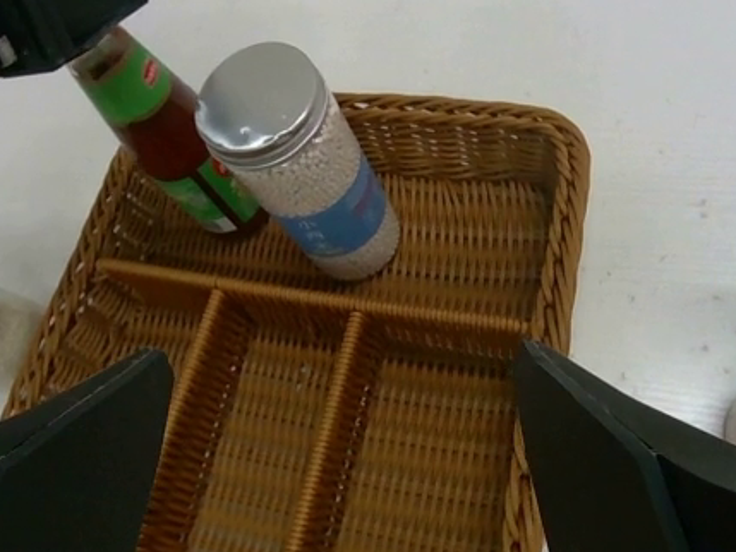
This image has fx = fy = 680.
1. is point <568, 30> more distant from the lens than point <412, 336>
yes
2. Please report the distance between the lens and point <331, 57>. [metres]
0.505 m
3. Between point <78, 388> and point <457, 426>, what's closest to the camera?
point <78, 388>
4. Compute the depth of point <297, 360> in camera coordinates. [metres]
0.398 m
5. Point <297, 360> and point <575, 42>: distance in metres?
0.281 m
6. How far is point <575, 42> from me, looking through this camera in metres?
0.453 m
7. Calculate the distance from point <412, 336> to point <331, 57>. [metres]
0.249 m
